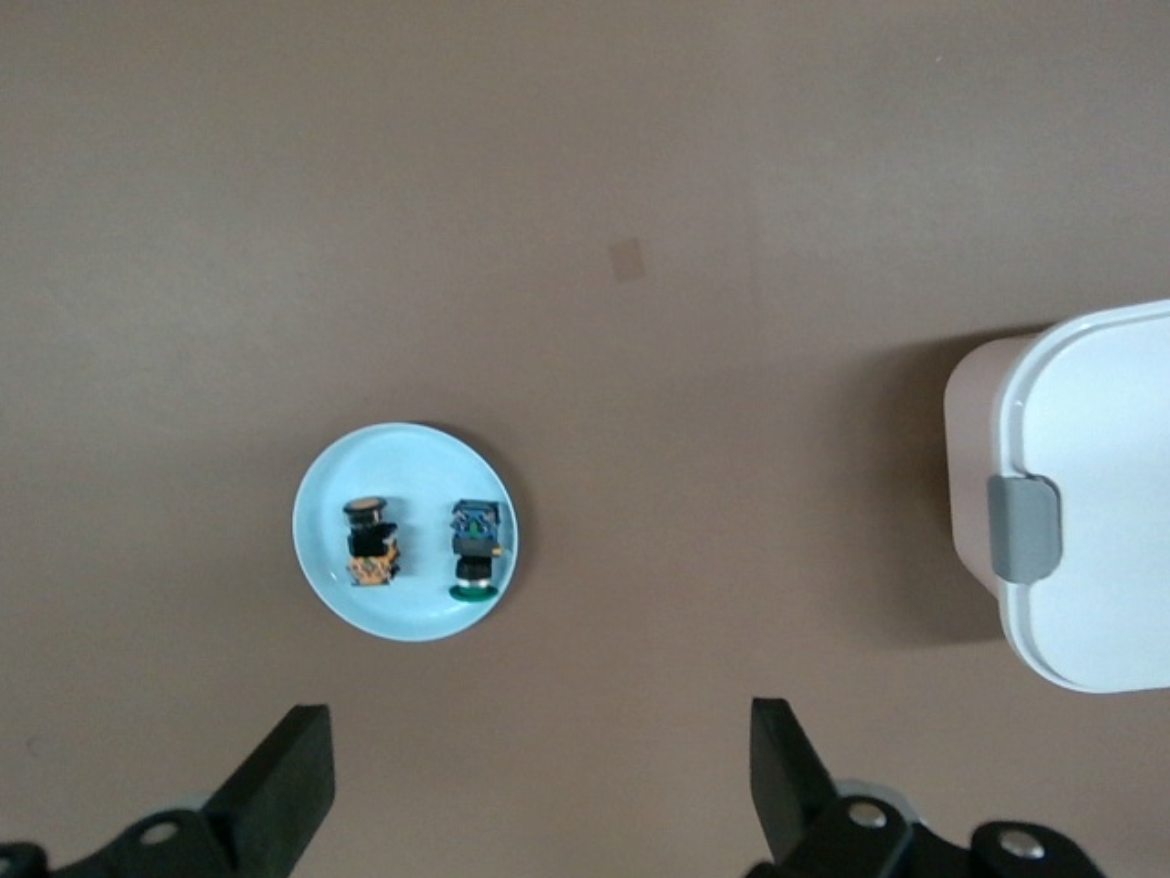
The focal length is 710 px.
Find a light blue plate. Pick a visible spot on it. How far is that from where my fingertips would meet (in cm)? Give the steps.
Where the fingertips would meet: at (546, 714), depth ≈ 16.4 cm
Light blue plate: at (412, 465), depth ≈ 58.0 cm
Ahead = object depth - fingertip depth = 58.0 - 16.4 = 41.6 cm
Right of the fingertips ≈ -13.6 cm
Down from the fingertips ≈ -4.7 cm
Total distance = sqrt(ahead^2 + right^2 + down^2) = sqrt(41.6^2 + (-13.6)^2 + (-4.7)^2) = 44.0 cm
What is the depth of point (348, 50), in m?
0.52
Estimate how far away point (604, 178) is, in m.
0.53
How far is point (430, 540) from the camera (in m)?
0.59
